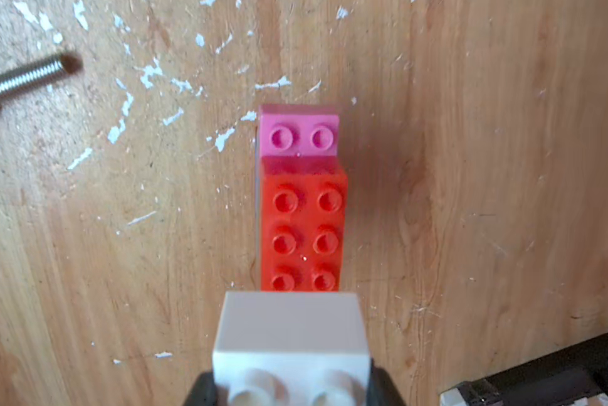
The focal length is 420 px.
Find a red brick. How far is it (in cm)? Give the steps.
Position in the image: (302, 236)
Endpoints: (260, 224), (343, 224)
Size in the image = 343 - 260 = 83 px
Real size ~ 3.2 cm
Distance from the camera = focal length * real size / size in the image = 420 * 3.2 / 83 = 16.2 cm
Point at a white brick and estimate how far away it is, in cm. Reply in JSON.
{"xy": [294, 360], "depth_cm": 8.5}
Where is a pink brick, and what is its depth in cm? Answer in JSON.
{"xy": [299, 137], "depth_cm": 17.0}
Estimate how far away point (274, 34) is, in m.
0.251
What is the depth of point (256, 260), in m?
0.295
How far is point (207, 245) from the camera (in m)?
0.288
